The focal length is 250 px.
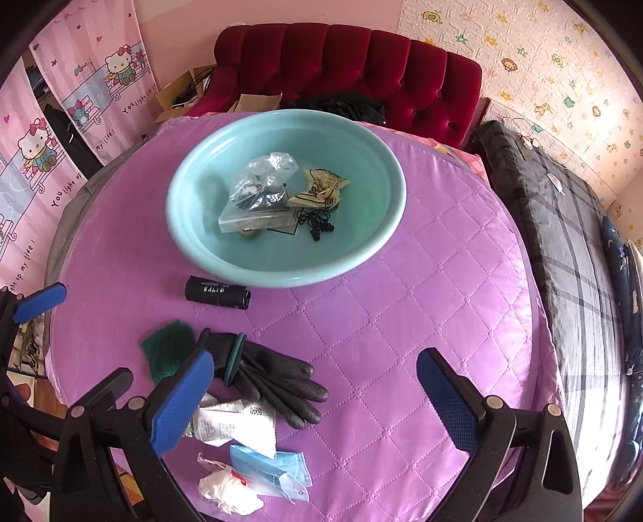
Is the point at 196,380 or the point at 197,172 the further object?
the point at 197,172

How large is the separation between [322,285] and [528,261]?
1.163 feet

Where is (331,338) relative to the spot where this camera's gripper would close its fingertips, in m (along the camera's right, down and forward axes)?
(0.015, 0.031, 0.143)

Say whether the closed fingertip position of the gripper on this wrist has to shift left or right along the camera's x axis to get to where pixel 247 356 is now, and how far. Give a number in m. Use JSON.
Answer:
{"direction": "left", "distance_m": 0.072}

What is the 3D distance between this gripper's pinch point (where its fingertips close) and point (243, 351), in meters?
0.137

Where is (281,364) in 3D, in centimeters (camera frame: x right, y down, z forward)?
(-3.6, 8.5, 23.1)

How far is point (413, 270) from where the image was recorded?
30.3 cm

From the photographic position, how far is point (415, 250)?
1.033 ft

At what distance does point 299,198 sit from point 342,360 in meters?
0.208

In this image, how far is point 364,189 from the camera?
30.9 cm

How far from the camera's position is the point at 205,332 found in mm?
238

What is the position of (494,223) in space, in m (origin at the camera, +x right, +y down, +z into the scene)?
(0.300, -0.094, 0.332)

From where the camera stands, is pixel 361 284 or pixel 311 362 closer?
pixel 311 362

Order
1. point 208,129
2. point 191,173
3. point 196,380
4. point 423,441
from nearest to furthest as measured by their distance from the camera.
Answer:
1. point 196,380
2. point 423,441
3. point 191,173
4. point 208,129

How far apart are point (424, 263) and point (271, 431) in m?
0.277

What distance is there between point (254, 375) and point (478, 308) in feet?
0.942

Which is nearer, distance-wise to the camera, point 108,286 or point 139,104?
point 108,286

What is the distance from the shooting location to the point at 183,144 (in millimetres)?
394

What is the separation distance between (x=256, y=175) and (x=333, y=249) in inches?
5.15

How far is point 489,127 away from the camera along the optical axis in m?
0.876

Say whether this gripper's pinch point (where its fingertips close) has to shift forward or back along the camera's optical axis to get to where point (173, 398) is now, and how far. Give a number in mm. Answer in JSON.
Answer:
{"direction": "back", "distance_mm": 58}

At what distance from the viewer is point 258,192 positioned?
263mm

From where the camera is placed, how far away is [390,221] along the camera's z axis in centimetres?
22.2

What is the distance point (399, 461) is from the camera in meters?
0.212

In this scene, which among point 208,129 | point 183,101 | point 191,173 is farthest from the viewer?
point 183,101

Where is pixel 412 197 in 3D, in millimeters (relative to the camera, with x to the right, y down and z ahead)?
(150, -127, 352)

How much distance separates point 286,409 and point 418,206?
0.327m
